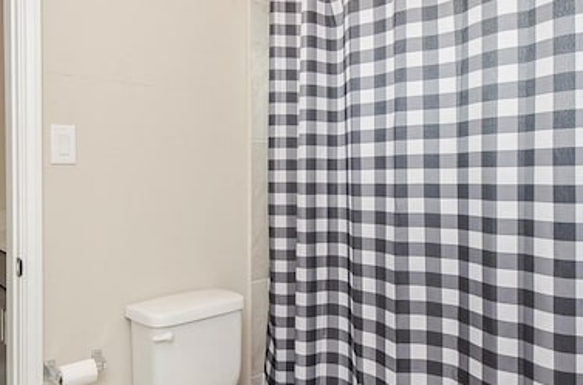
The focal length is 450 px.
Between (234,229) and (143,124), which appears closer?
(143,124)

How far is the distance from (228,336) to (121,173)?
2.19 ft

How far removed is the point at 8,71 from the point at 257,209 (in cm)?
101

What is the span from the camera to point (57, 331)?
4.27 ft

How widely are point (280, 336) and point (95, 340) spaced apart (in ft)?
2.23

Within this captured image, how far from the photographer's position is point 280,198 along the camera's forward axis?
1.76m

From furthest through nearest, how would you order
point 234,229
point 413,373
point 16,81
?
1. point 234,229
2. point 413,373
3. point 16,81

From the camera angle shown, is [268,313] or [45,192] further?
[268,313]

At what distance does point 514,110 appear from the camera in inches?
48.1

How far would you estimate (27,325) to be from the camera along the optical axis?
123cm

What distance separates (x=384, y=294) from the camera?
4.90 feet

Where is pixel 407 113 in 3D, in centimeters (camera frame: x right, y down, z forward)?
(34, -24, 141)

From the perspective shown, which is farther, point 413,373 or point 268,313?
point 268,313

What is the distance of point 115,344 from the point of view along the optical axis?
1436 millimetres

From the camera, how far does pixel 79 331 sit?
135cm

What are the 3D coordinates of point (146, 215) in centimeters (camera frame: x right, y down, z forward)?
(-50, 8, 150)

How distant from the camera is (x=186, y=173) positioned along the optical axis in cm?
161

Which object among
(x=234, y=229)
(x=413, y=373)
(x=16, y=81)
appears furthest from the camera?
(x=234, y=229)

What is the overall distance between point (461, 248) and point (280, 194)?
679 mm

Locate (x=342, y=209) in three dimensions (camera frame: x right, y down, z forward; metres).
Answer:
(0.17, 0.06, 1.62)

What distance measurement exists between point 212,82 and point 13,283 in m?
0.96

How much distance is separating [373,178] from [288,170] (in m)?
0.38

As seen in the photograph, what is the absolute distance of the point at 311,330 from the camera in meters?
1.69
